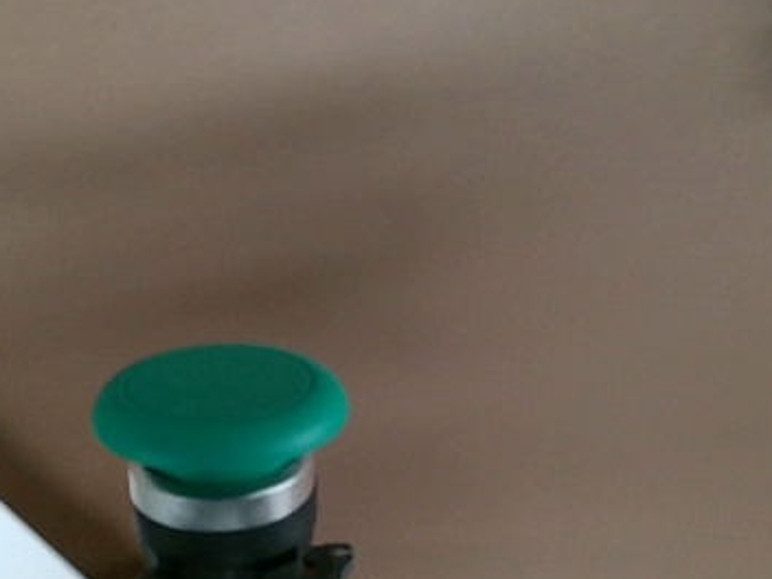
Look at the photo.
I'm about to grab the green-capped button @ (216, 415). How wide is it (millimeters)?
Just about 39 millimetres.

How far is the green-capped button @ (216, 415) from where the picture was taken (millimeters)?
It's roughly 128 millimetres from the lens.

